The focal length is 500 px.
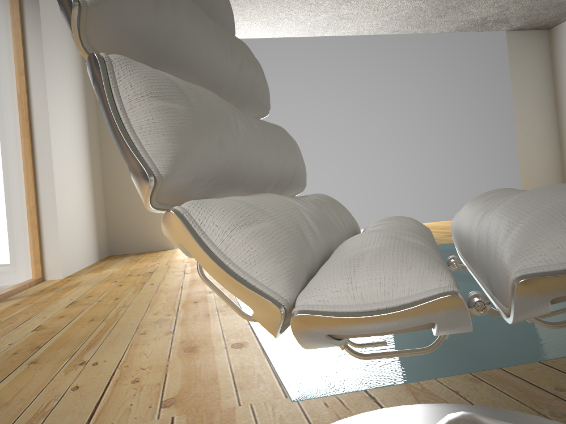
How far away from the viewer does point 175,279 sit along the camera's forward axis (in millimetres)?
3015

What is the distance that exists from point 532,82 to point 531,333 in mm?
6423

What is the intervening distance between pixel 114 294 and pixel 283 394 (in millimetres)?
1835

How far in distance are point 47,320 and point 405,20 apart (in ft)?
17.4

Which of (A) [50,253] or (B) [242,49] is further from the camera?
(A) [50,253]

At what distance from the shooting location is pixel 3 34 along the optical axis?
328cm

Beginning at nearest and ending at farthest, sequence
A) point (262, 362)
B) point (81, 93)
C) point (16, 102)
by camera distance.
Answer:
point (262, 362) < point (16, 102) < point (81, 93)

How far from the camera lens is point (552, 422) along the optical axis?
708 millimetres

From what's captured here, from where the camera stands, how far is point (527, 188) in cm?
670

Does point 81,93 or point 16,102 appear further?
point 81,93

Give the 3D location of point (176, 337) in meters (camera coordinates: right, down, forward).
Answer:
(-0.33, 0.39, 1.59)

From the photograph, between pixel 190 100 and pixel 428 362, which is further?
pixel 428 362

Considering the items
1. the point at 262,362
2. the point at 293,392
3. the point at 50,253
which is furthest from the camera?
the point at 50,253

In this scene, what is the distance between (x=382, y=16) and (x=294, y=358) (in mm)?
5264

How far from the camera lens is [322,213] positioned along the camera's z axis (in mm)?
623

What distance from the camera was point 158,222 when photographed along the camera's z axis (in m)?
5.83

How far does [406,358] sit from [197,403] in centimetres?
49

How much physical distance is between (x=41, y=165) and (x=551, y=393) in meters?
3.59

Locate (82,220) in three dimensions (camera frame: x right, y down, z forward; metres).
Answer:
(-1.79, 0.08, 4.50)

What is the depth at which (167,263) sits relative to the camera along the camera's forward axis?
4.13 m

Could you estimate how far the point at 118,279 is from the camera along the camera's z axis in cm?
329

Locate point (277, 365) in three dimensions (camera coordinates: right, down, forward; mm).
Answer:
(-13, 368, 1215)

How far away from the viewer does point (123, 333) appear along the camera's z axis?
1.71 metres
